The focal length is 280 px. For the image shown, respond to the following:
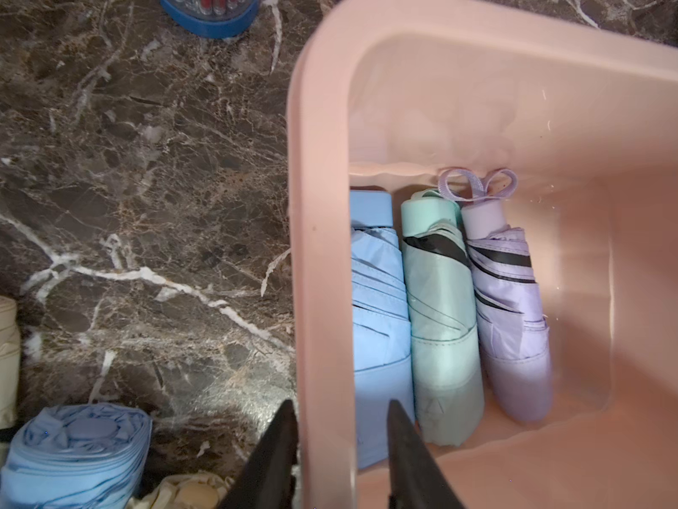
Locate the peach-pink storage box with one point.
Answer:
[318,220]

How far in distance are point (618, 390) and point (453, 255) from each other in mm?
190

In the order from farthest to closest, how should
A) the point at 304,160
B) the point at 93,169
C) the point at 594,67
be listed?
the point at 93,169
the point at 594,67
the point at 304,160

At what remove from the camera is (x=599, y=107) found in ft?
0.396

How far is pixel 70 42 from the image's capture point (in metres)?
0.173

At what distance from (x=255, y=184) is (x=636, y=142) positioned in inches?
9.03

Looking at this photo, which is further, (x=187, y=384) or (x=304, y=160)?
(x=187, y=384)

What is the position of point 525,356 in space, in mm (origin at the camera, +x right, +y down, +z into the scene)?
(130, 66, 198)

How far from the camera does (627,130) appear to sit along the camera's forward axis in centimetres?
14.2

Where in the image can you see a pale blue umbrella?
(377, 308)

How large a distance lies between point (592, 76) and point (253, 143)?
18.2 cm

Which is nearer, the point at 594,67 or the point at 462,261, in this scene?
the point at 594,67

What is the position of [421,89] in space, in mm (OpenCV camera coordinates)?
(30, -56, 103)

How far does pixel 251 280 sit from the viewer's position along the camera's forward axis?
0.202m

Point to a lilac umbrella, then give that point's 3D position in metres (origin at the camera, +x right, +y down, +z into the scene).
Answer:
(512,308), at (0.120, 0.035, 0.196)

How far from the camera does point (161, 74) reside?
0.611ft

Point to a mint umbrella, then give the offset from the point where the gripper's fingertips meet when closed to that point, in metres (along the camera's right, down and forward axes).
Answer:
(440, 316), offset (0.065, -0.013, 0.087)

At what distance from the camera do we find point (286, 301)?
208 mm

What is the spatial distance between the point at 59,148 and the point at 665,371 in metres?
0.433

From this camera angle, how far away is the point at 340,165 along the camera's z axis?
2.83 inches

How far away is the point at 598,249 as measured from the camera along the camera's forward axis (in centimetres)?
24.3
